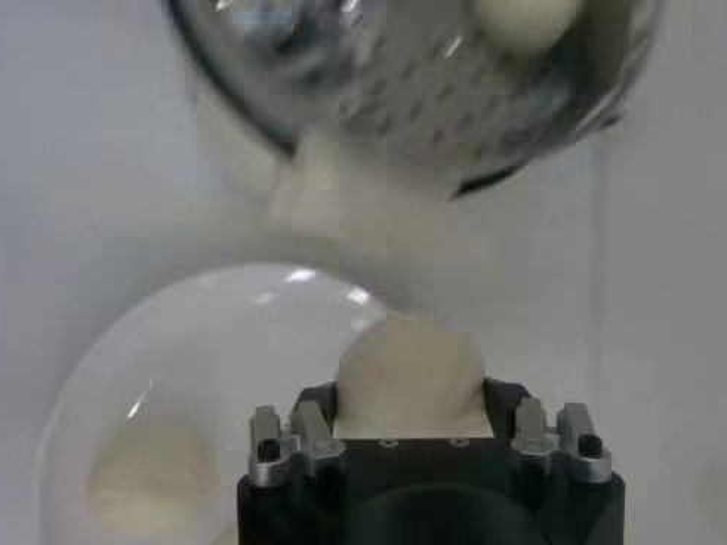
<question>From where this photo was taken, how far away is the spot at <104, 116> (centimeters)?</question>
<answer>39.8cm</answer>
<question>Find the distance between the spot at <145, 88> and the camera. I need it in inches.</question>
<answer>16.1in</answer>
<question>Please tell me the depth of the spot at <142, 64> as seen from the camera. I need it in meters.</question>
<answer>0.410m</answer>
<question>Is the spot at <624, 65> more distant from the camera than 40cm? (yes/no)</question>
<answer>No</answer>
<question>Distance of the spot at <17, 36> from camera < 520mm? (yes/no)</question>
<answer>Yes</answer>
